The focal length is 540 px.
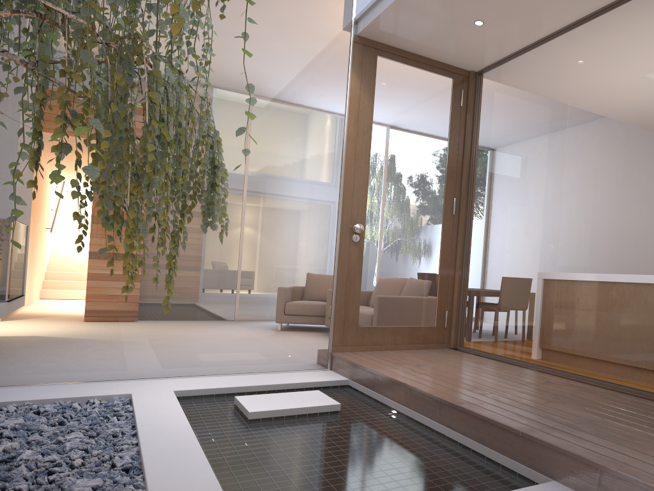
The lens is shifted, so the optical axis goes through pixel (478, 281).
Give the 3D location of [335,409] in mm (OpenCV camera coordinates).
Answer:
(-809, 735, 3098)

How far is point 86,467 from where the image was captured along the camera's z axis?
204 cm

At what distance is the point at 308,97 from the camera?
3.98m

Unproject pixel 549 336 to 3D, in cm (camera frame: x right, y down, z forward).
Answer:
(51, 39, 381)

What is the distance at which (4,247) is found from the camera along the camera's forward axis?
306 centimetres

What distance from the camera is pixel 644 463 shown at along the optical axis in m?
1.91

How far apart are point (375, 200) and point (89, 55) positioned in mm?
3256

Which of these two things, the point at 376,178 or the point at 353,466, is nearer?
the point at 353,466

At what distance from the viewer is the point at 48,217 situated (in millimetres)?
3162

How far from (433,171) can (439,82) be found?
0.76 m

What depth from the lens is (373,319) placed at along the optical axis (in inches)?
172

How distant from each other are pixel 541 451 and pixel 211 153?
165 cm

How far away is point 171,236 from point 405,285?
276 cm

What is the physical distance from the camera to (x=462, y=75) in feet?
15.5

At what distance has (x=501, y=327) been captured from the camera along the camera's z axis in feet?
14.0

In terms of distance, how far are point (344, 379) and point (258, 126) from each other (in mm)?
1902

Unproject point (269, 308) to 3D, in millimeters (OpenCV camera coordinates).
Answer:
(-1506, 193, 3890)

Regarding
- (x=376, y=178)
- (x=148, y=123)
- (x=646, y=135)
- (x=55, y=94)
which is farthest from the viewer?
(x=376, y=178)

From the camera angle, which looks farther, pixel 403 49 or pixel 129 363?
pixel 403 49

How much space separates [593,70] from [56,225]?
3451 mm

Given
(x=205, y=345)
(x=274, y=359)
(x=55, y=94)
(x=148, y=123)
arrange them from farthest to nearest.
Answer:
(x=274, y=359), (x=205, y=345), (x=55, y=94), (x=148, y=123)

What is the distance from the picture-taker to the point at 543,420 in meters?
2.44

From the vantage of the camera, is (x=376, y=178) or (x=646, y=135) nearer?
(x=646, y=135)
